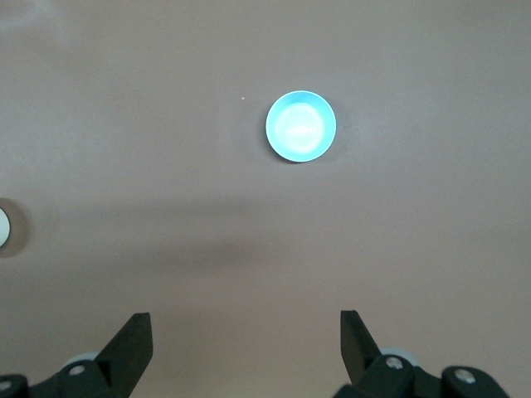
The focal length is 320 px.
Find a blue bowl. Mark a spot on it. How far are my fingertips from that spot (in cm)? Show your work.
Where the fingertips would meet: pixel (246, 317), depth ≈ 16.4 cm
Blue bowl: pixel (301, 119), depth ≈ 58.5 cm
Ahead = object depth − fingertip depth = 58.5 − 16.4 = 42.1 cm
Right of the fingertips ≈ 7.3 cm
Down from the fingertips ≈ -20.7 cm
Straight-line distance = √(ahead² + right² + down²) = √(42.1² + 7.3² + (-20.7)²) = 47.5 cm
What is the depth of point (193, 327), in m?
0.631
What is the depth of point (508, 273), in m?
0.611
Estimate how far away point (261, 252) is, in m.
0.617
